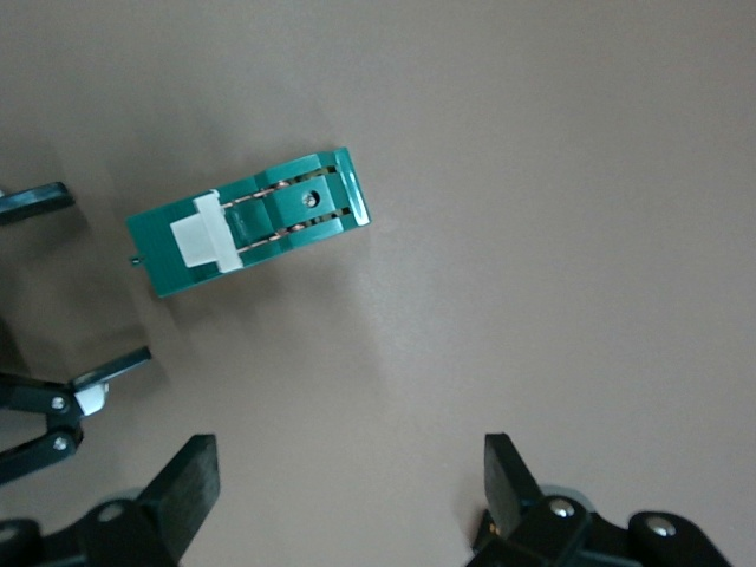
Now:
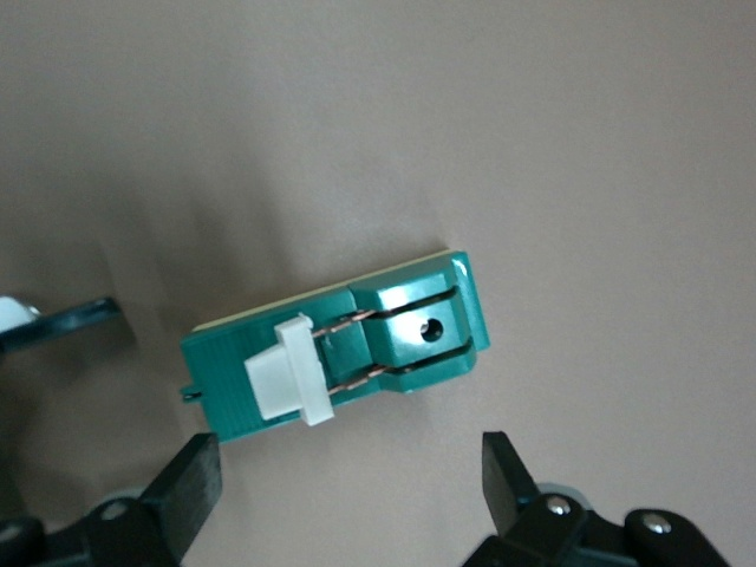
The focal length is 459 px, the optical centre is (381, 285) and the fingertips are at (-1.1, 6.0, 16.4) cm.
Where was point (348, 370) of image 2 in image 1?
[255, 236]
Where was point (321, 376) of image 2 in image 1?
[229, 235]
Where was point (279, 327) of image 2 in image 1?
[195, 199]
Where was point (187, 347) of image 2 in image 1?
[130, 223]
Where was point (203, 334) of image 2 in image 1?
[141, 211]
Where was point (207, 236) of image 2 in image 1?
[144, 142]
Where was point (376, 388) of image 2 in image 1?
[278, 249]
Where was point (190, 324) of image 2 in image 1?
[134, 210]
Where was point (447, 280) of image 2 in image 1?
[321, 160]
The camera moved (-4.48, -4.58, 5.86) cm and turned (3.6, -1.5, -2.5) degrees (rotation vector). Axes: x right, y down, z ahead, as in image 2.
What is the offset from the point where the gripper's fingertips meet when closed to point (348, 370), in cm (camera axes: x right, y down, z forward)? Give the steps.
Match in image 1: (255, 236)
Lens distortion: small
With the camera's turn undone = (255, 236) rotated by (-3.6, 1.5, 2.5) degrees = (270, 260)
Shift in y = 260 - 370 = -110 px
Pixels from centre = 260 - 285 = -25 px
Depth = (focal length * move down - pixels from centre * move ahead) / shift = (459 * (-4.58) - (-25) * 5.86) / (-110) = (-2102.22 - (-146.5)) / (-110) = -1955.72 / (-110) = 17.8 cm
Right of the camera = (x - centre x) * depth / focal length = (348 - 381) * 17.8 / 459 = -1.3 cm
Down from the camera = (y - centre y) * depth / focal length = (370 - 285) * 17.8 / 459 = 3.3 cm
From the fingertips = (right, down, depth) - fingertips = (-1.3, 3.3, 17.8) - (-1.1, 6.0, 16.4) = (-0.2, -2.7, 1.4) cm
Between the fingers? no
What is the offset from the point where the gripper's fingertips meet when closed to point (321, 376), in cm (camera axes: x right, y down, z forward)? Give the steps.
Match in image 1: (229, 235)
Lens distortion: small
With the camera's turn undone = (229, 235) rotated by (-3.6, 1.5, 2.5) degrees = (245, 258)
Shift in y = 258 - 376 = -118 px
Pixels from centre = 258 - 285 = -27 px
Depth = (focal length * move down - pixels from centre * move ahead) / shift = (459 * (-4.58) - (-27) * 5.86) / (-118) = (-2102.22 - (-158.22)) / (-118) = -1944 / (-118) = 16.5 cm
Right of the camera = (x - centre x) * depth / focal length = (321 - 381) * 16.5 / 459 = -2.2 cm
Down from the camera = (y - centre y) * depth / focal length = (376 - 285) * 16.5 / 459 = 3.3 cm
From the fingertips = (right, down, depth) - fingertips = (-2.2, 3.3, 16.5) - (-1.1, 6.0, 16.4) = (-1.1, -2.7, 0.1) cm
Between the fingers? no
